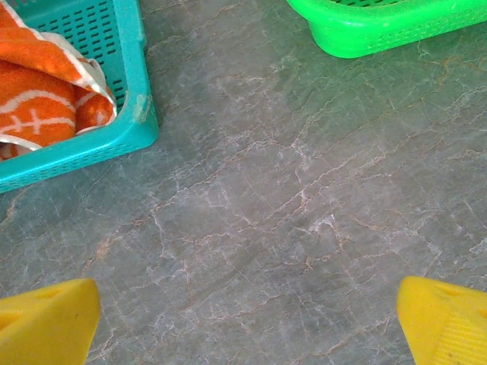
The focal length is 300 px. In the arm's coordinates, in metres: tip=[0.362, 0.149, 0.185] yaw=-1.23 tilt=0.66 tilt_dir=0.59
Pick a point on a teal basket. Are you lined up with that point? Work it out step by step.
Teal basket: at (103, 28)
Going straight down, the gripper lands at: (283, 255)
Error right in the image ≈ -0.187 m
Error up in the image ≈ 0.237 m
Image right, in the arm's axes = (cos(yaw), sin(yaw)) = (cos(-1.23), sin(-1.23)) = (0.334, -0.942)
Image up, in the arm's axes = (-sin(yaw), cos(yaw)) = (0.942, 0.334)
Move = error right * image right + error up * image up = -0.187 * (0.334, -0.942) + 0.237 * (0.942, 0.334) = (0.161, 0.255) m
New position = tip + move = (0.362, 0.149) + (0.161, 0.255) = (0.523, 0.404) m
Length of the move = sqrt(0.161^2 + 0.255^2) = 0.302 m
Lined up (within 0.02 m)? 0.302 >= 0.02, so no
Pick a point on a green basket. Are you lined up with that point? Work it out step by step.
Green basket: at (348, 28)
Going straight down, the gripper lands at: (283, 255)
Error right in the image ≈ 0.049 m
Error up in the image ≈ 0.142 m
Image right, in the arm's axes = (cos(yaw), sin(yaw)) = (cos(-1.23), sin(-1.23)) = (0.334, -0.942)
Image up, in the arm's axes = (-sin(yaw), cos(yaw)) = (0.942, 0.334)
Move = error right * image right + error up * image up = 0.049 * (0.334, -0.942) + 0.142 * (0.942, 0.334) = (0.150, 0.001) m
New position = tip + move = (0.362, 0.149) + (0.150, 0.001) = (0.512, 0.150) m
Length of the move = sqrt(0.150^2 + 0.001^2) = 0.150 m
Lined up (within 0.02 m)? 0.150 >= 0.02, so no
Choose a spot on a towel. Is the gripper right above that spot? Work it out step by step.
Towel: at (56, 98)
Going straight down, the gripper lands at: (283, 255)
Error right in the image ≈ -0.201 m
Error up in the image ≈ 0.141 m
Image right, in the arm's axes = (cos(yaw), sin(yaw)) = (cos(-1.23), sin(-1.23)) = (0.334, -0.942)
Image up, in the arm's axes = (-sin(yaw), cos(yaw)) = (0.942, 0.334)
Move = error right * image right + error up * image up = -0.201 * (0.334, -0.942) + 0.141 * (0.942, 0.334) = (0.066, 0.236) m
New position = tip + move = (0.362, 0.149) + (0.066, 0.236) = (0.428, 0.385) m
Length of the move = sqrt(0.066^2 + 0.236^2) = 0.245 m
Lined up (within 0.02 m)? 0.245 >= 0.02, so no
